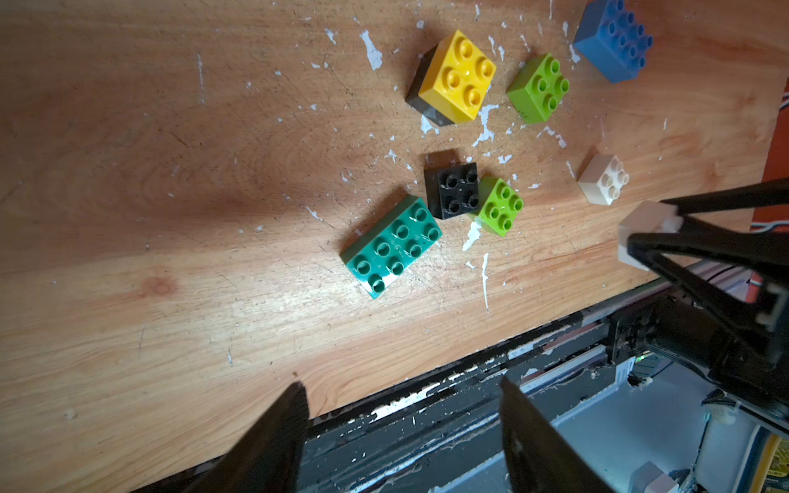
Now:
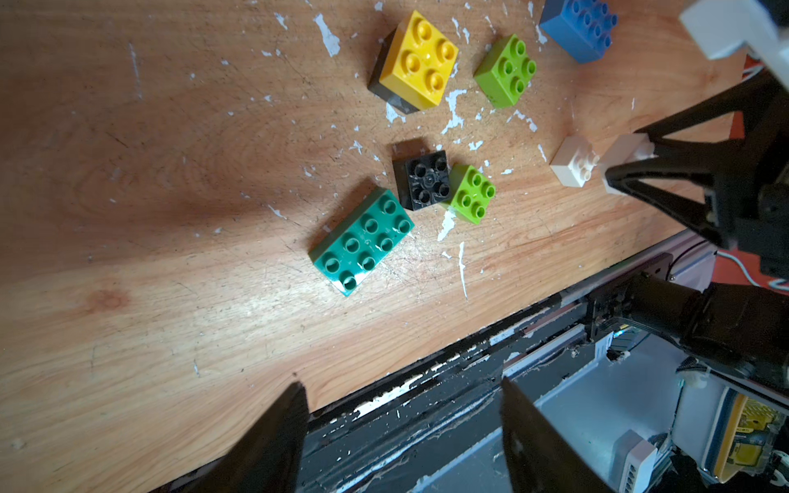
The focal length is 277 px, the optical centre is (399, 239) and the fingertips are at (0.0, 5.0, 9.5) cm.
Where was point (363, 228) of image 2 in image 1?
[394, 233]
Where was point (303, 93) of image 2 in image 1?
[346, 103]
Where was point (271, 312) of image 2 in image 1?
[301, 309]
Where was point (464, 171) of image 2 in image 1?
[494, 183]
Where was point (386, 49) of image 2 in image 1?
[426, 64]
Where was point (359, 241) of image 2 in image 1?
[390, 246]
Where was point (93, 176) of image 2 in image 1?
[157, 171]
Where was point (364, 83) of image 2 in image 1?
[402, 96]
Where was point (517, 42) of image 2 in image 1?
[551, 61]
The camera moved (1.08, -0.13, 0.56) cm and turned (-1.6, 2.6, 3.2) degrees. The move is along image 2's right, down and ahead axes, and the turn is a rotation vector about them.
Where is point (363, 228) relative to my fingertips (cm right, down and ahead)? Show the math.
Match in image 1: (394, 233)
Lens distortion: small
Without the rotation = (394, 233) rotated by (1.6, -2.6, -3.2) degrees = (381, 226)
Disparity in x = 381 - 363 = 18 px
Pixels from centre = 381 - 399 = -18 px
Depth = (focal length * move right - pixels from centre * move ahead) / disparity = (277 * 1.08 - (-18) * 0.56) / 18 = (299.16 - (-10.08)) / 18 = 309.24 / 18 = 17.2 cm
Right of the camera = (x - centre x) * depth / focal length = (363 - 399) * 17.2 / 277 = -2.2 cm
Down from the camera = (y - centre y) * depth / focal length = (228 - 239) * 17.2 / 277 = -0.7 cm
From the fingertips = (right, down, depth) - fingertips = (-2.2, -0.7, 17.2) - (0.0, 5.0, 9.5) = (-2.2, -5.7, 7.7) cm
Between the fingers? no
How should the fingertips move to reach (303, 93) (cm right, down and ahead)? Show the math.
Match in image 1: (346, 103)
Lens distortion: small
Without the rotation = (346, 103) rotated by (1.6, -2.6, -3.2) degrees = (324, 95)
Disparity in x = 324 - 303 = 21 px
Pixels from centre = 324 - 399 = -75 px
Depth = (focal length * move right - pixels from centre * move ahead) / disparity = (277 * 1.08 - (-75) * 0.56) / 21 = (299.16 - (-42)) / 21 = 341.16 / 21 = 16.2 cm
Right of the camera ≈ -5.6 cm
Down from the camera ≈ -8.0 cm
From the fingertips = (right, down, depth) - fingertips = (-5.6, -8.0, 16.2) - (0.0, 5.0, 9.5) = (-5.6, -13.0, 6.7) cm
Between the fingers? no
